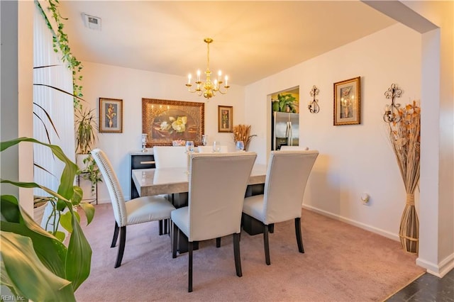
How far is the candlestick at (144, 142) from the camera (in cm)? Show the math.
Opposite edges: (144, 133), (144, 152)
Real size ≈ 34.8 cm
Size in pixels = 152 − 133 = 19 px
Focal length ≈ 210 px
Depth = focal length × real size / size in pixels = 210 × 34.8 / 19 = 384.6 cm
